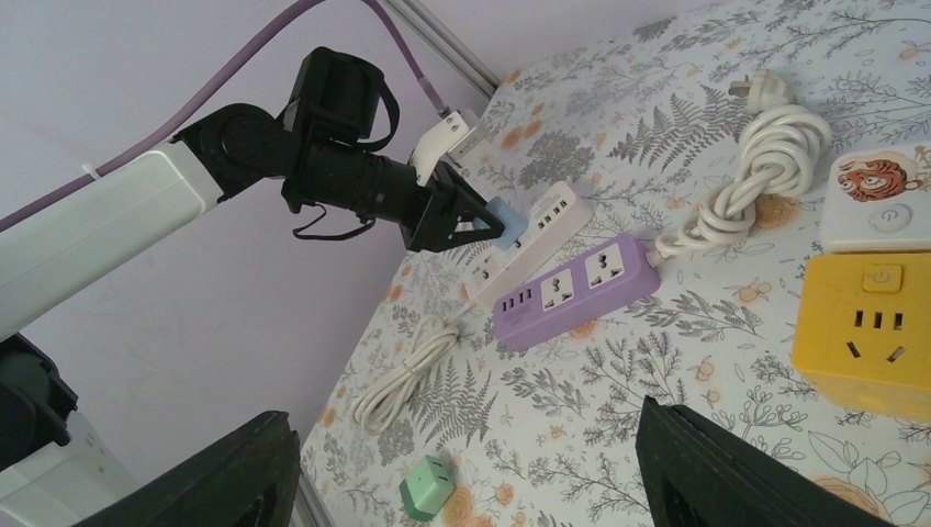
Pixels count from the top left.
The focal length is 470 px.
Q: What translation, in meters, carries the fingertip point onto the plug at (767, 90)? Express it along the camera axes: x right, y down, z forward.
A: (0.235, -0.173, 0.272)
Q: Tell me the x, y, z offset in meters from the gripper's fingertips to the purple power strip, along camera axes x right, y down, z forward.
A: (0.116, -0.026, 0.296)
